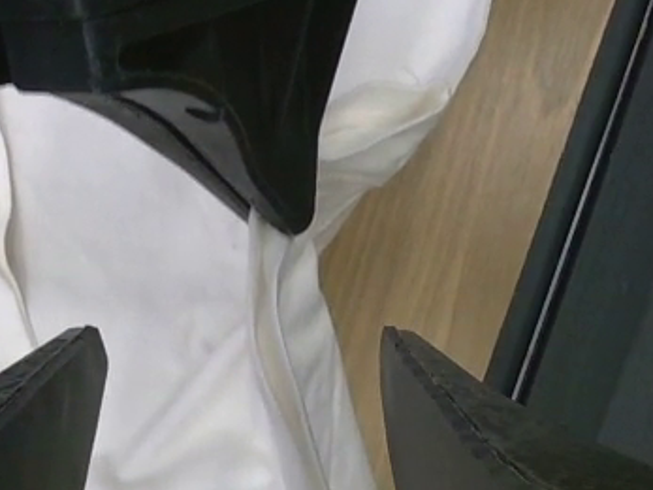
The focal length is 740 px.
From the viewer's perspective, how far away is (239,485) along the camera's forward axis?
1.175ft

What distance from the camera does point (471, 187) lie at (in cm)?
37.4

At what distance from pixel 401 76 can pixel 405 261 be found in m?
0.092

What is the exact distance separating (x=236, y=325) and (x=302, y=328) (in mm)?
144

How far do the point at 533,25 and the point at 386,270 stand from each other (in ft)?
0.468

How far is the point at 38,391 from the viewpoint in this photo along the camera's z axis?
0.339ft

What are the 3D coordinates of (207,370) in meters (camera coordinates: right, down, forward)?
(-0.059, 0.062, 0.360)

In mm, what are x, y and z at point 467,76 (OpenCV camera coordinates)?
(70, -84, 375)

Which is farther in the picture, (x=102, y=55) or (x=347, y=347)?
(x=347, y=347)

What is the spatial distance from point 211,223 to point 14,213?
0.325 feet

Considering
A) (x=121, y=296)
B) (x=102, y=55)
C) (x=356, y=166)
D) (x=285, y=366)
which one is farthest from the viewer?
(x=121, y=296)

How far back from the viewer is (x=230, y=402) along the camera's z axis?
0.360m

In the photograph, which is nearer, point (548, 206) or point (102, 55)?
point (102, 55)

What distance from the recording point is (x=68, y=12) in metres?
0.108

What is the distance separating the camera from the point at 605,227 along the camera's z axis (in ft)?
1.235

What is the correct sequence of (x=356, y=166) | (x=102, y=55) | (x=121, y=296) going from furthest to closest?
1. (x=121, y=296)
2. (x=356, y=166)
3. (x=102, y=55)

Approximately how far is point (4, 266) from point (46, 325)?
0.035m

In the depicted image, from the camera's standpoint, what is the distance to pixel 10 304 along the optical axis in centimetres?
34.9

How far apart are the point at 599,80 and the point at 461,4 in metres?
0.078

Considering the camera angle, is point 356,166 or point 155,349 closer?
point 356,166

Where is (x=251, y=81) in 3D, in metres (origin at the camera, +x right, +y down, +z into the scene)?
(-0.017, -0.036, 0.165)

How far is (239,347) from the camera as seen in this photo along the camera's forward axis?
362mm

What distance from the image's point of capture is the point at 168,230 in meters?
0.361
